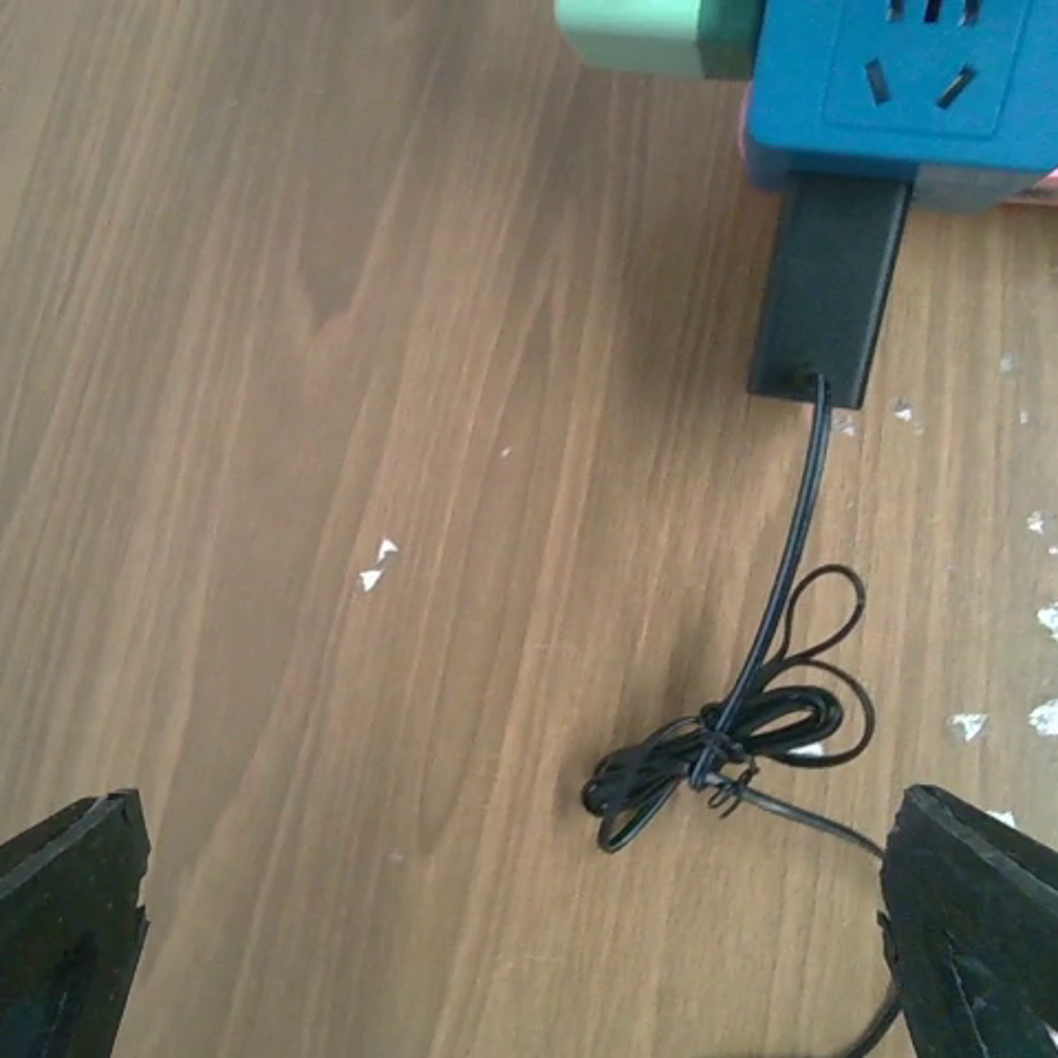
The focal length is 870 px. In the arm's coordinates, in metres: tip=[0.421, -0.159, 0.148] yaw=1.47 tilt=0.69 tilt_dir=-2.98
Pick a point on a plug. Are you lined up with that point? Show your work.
Plug: pixel (686, 38)
Going straight down, the gripper lands at: (614, 781)
Error right in the picture ~ 0.026 m
Error up in the picture ~ 0.155 m
Picture right, in the arm's axes = (cos(yaw), sin(yaw)) = (cos(1.47), sin(1.47)) = (0.101, 0.995)
Picture up, in the arm's axes = (-sin(yaw), cos(yaw)) = (-0.995, 0.101)
Move = error right * picture right + error up * picture up = 0.026 * (0.101, 0.995) + 0.155 * (-0.995, 0.101) = (-0.152, 0.042) m
Goal = tip + move = (0.421, -0.159) + (-0.152, 0.042) = (0.269, -0.117) m
Length of the move = sqrt((-0.152)**2 + 0.042**2) = 0.158 m
Lined up (within 0.02 m)? 0.158 >= 0.02, so no
